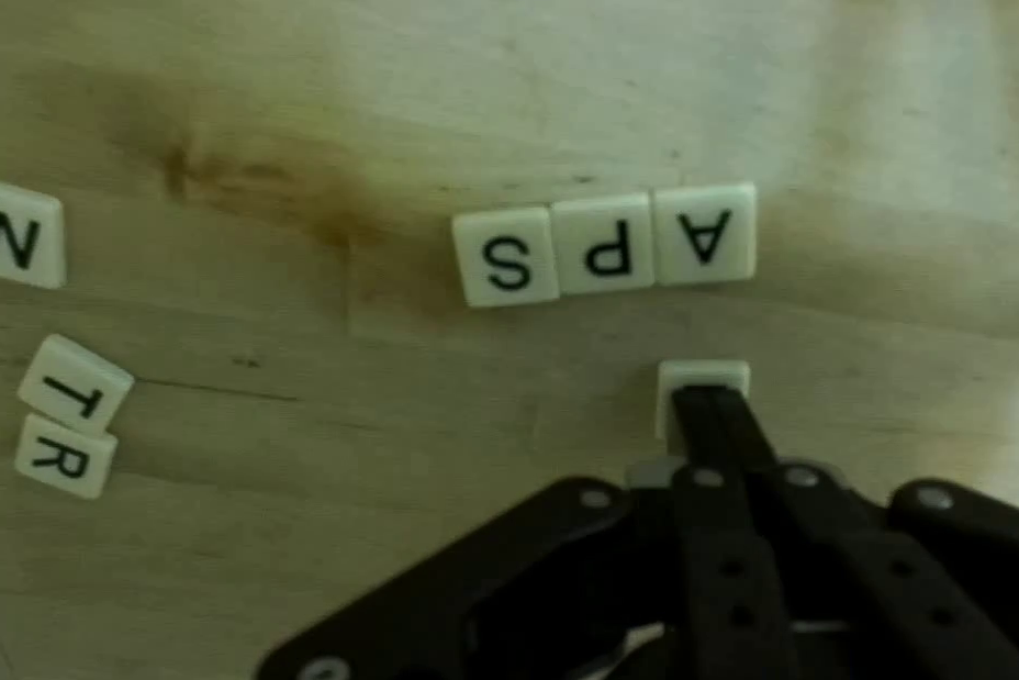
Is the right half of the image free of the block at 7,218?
yes
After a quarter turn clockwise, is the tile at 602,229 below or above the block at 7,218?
below
